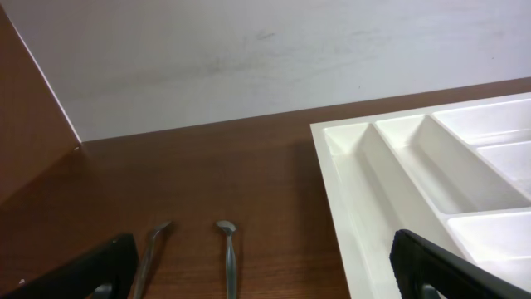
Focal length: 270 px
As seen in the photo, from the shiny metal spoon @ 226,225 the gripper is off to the right.
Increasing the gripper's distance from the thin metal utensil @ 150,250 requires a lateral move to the right.
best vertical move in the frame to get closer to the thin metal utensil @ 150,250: down
